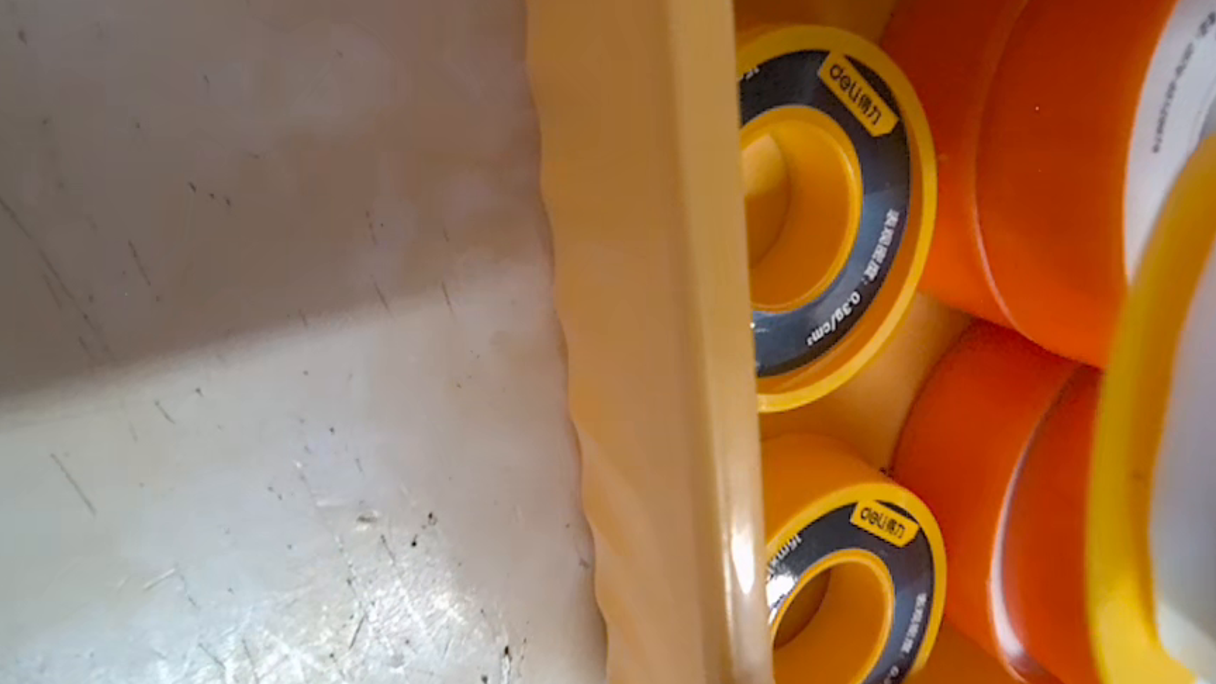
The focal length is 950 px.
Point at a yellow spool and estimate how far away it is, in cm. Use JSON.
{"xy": [836, 147], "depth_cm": 13.9}
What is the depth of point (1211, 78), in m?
0.135
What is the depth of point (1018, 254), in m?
0.148
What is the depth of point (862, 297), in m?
0.147
